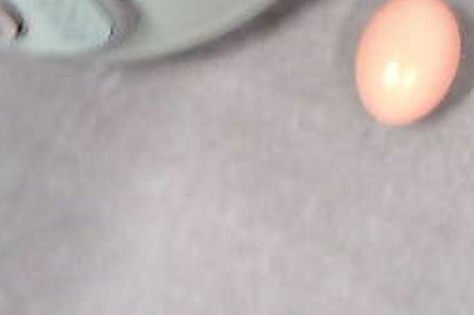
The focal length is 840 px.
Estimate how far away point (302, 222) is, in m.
0.376
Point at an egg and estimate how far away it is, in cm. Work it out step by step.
Position in the image: (409, 55)
Opposite edges: (355, 58), (461, 58)
Apparent span = 461 − 355 = 106 px
Physical span ≈ 4.4 cm
Depth = focal length × physical span ÷ apparent span = 840 × 4.4 ÷ 106 = 34.9 cm
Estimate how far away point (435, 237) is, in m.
0.359
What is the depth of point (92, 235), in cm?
40.2
